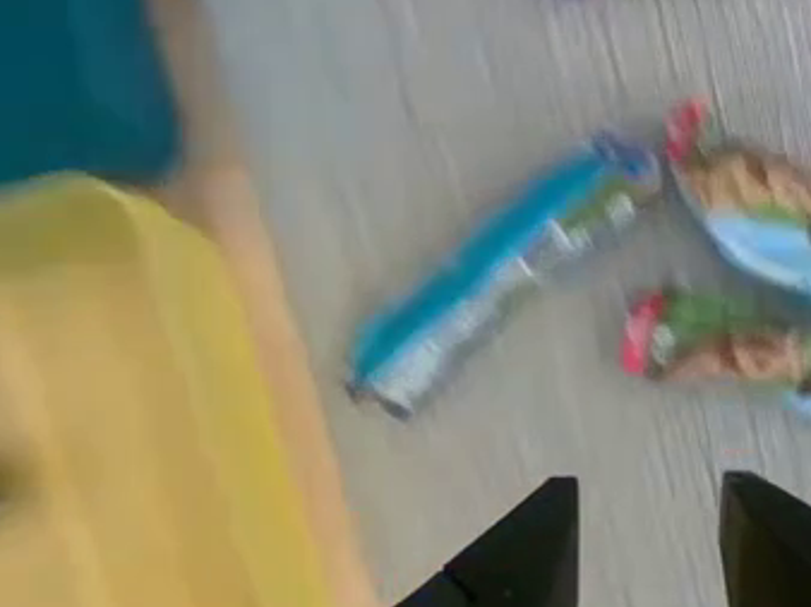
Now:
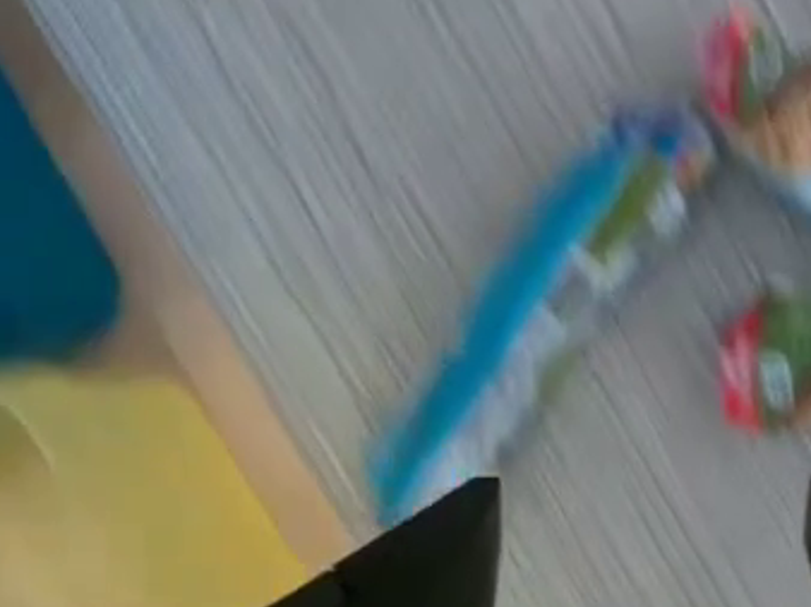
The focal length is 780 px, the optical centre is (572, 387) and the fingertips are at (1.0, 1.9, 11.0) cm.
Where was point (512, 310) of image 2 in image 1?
[496, 251]
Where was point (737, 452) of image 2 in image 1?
[624, 387]
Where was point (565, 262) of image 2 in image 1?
[542, 228]
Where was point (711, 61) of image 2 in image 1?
[675, 122]
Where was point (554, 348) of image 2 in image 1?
[519, 286]
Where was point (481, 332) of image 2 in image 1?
[469, 260]
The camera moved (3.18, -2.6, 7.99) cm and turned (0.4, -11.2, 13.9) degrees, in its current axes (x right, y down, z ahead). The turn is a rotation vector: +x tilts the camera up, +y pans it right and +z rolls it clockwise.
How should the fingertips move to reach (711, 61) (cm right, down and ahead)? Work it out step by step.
Same point in image 1: (675, 122)
Lens distortion: small
Without the rotation = (675, 122) rotated by (-0.4, 11.2, -13.9) degrees = (764, 82)
Shift in x = 764 - 711 = 53 px
Pixels from centre = 764 - 572 = 192 px
Depth = (focal length * move right - pixels from centre * move ahead) / shift = (780 * 3.18 - 192 * 7.99) / 53 = (2480.4 - 1534.08) / 53 = 946.32 / 53 = 17.9 cm
Right of the camera = (x - centre x) * depth / focal length = (711 - 572) * 17.9 / 780 = 3.2 cm
Down from the camera = (y - centre y) * depth / focal length = (61 - 387) * 17.9 / 780 = -7.5 cm
From the fingertips = (right, down, depth) - fingertips = (3.2, -7.5, 17.9) - (1.0, 1.9, 11.0) = (2.2, -9.4, 6.9) cm
Between the fingers? no
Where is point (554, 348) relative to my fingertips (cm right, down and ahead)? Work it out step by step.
Same point in image 1: (519, 286)
Lens distortion: small
Without the rotation = (519, 286) rotated by (-0.4, 11.2, -13.9) degrees = (648, 288)
Shift in x = 648 - 554 = 94 px
Pixels from centre = 648 - 572 = 76 px
Depth = (focal length * move right - pixels from centre * move ahead) / shift = (780 * 3.18 - 76 * 7.99) / 94 = (2480.4 - 607.24) / 94 = 1873.16 / 94 = 19.9 cm
Right of the camera = (x - centre x) * depth / focal length = (554 - 572) * 19.9 / 780 = -0.5 cm
Down from the camera = (y - centre y) * depth / focal length = (348 - 387) * 19.9 / 780 = -1.0 cm
From the fingertips = (right, down, depth) - fingertips = (-0.5, -1.0, 19.9) - (1.0, 1.9, 11.0) = (-1.5, -2.9, 8.9) cm
Between the fingers? no
